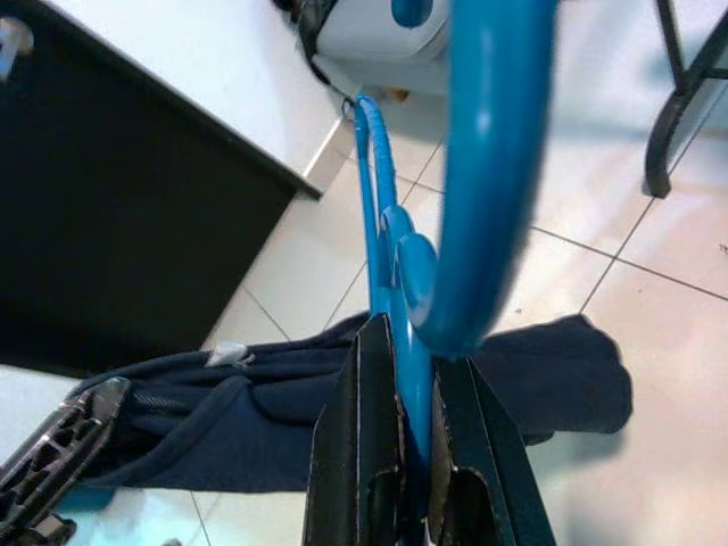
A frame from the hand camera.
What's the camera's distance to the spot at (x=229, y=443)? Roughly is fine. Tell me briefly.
It's 24 cm away.
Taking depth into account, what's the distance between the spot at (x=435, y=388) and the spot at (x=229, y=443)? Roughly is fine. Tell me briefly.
It's about 19 cm.
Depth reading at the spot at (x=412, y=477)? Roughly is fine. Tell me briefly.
Looks like 7 cm.
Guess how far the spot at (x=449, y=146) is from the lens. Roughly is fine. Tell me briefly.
That's 5 cm.
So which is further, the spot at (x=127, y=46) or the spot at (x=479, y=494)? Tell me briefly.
The spot at (x=127, y=46).
